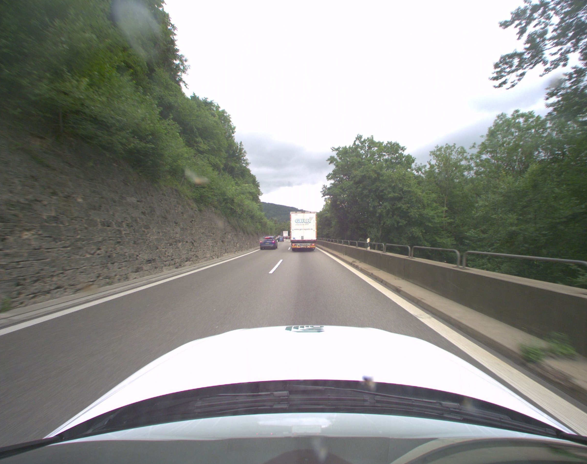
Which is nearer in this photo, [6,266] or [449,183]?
[6,266]

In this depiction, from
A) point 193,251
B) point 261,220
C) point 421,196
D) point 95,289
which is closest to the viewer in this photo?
point 95,289

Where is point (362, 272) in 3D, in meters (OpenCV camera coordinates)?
(2.96, 1.68, 9.87)

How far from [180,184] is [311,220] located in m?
11.6

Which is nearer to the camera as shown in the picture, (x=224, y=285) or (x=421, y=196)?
(x=224, y=285)

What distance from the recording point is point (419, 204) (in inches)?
933

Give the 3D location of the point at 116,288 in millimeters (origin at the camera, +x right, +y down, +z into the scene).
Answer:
(-5326, 1693, 7294)

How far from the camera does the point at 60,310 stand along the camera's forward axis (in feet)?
17.2

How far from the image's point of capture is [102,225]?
786cm

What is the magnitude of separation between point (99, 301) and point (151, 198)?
20.2 ft

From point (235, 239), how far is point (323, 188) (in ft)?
94.7

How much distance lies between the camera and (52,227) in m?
6.32

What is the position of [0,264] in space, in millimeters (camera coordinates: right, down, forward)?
(-5988, 660, 5047)

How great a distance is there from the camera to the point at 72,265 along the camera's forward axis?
21.3 feet

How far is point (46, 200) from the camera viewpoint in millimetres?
6394

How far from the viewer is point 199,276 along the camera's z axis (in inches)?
380

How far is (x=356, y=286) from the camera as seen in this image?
7.14 metres

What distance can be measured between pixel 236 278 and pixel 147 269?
3.61 m

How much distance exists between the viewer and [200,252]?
14362 mm

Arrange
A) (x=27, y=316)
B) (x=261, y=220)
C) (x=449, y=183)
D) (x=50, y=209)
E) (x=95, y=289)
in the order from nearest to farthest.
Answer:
(x=27, y=316) → (x=50, y=209) → (x=95, y=289) → (x=449, y=183) → (x=261, y=220)

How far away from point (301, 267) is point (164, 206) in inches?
289

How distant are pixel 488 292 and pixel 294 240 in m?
18.5
